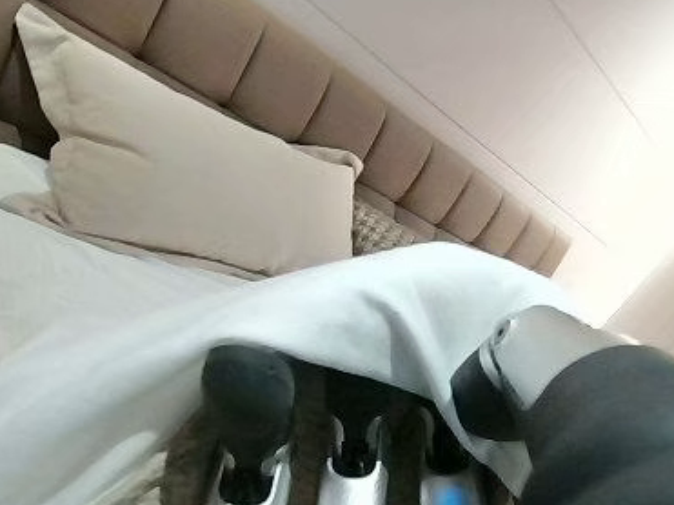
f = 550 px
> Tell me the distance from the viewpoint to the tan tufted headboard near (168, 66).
roughly 48.4 in
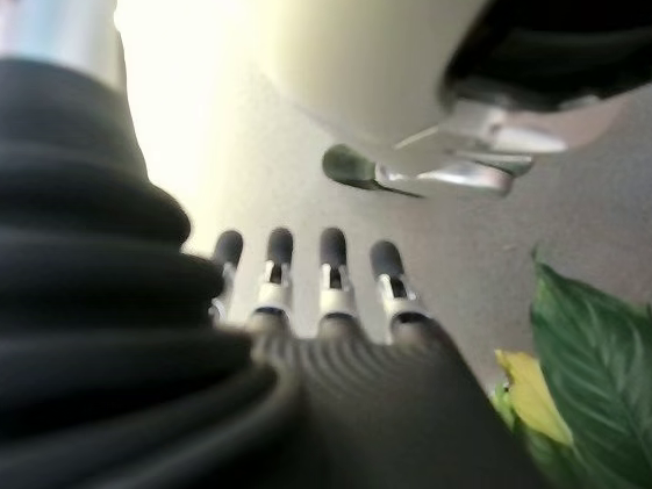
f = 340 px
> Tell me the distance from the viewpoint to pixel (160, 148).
roughly 26.3 in
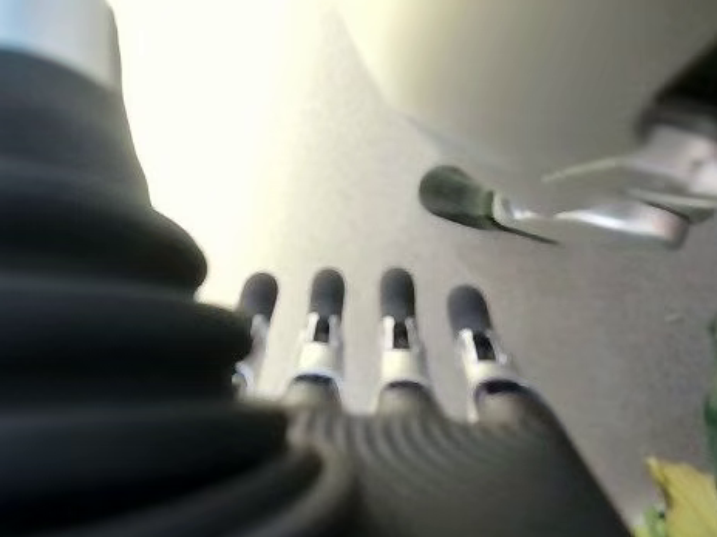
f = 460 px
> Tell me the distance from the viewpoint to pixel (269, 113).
roughly 28.4 in
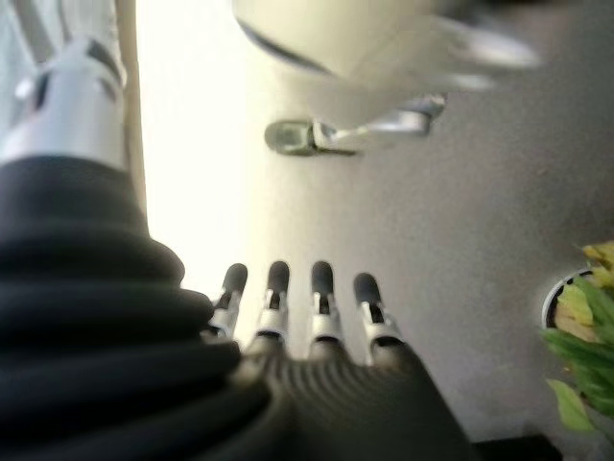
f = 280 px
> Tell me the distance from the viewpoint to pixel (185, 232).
roughly 26.6 in
